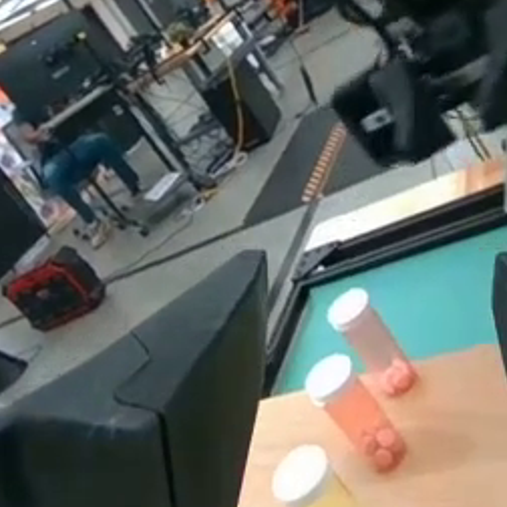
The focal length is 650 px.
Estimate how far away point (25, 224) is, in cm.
480.0
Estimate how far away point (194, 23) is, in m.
5.122
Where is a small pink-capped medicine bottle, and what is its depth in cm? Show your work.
Pixel: (339, 391)
Edges: (320, 363), (389, 467)
Size in the image = √((389 - 320)² + (467 - 363)²) = 125 px
Real size ≈ 6.5 cm
Depth = focal length · real size / size in the image = 650 · 6.5 / 125 = 33.8 cm
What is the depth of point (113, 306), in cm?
373.5
